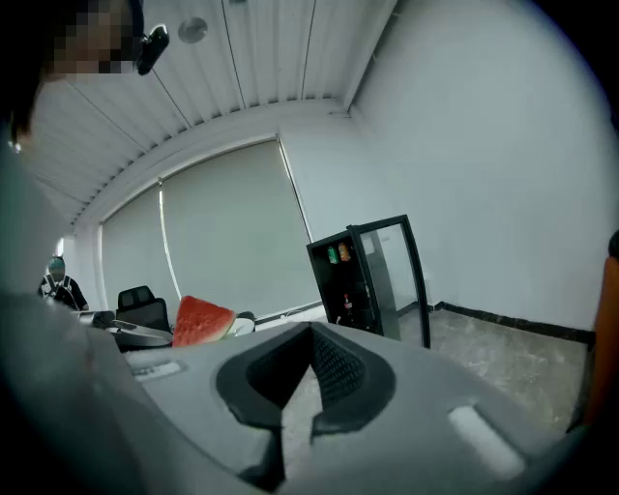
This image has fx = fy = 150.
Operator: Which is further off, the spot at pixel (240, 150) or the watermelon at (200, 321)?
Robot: spot at pixel (240, 150)
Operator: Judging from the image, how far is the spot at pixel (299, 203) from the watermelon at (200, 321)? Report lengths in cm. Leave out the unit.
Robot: 157
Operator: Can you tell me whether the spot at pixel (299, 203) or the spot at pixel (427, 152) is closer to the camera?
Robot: spot at pixel (427, 152)
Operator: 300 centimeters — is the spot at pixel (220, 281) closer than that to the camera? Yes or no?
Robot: Yes.
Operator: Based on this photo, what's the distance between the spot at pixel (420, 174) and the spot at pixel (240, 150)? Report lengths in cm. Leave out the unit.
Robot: 205
